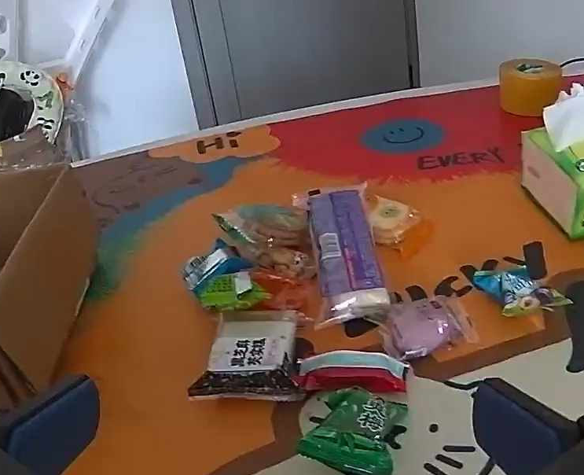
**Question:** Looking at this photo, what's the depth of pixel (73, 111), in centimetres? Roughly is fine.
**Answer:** Roughly 181 centimetres.

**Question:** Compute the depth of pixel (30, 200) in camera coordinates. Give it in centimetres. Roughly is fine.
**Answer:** Roughly 47 centimetres.

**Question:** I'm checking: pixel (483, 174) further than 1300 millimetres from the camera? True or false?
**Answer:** false

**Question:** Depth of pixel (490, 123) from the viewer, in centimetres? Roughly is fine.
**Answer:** About 64 centimetres.

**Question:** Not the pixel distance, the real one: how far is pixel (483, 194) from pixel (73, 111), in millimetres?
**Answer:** 1617 millimetres

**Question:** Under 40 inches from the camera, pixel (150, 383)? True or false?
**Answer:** true

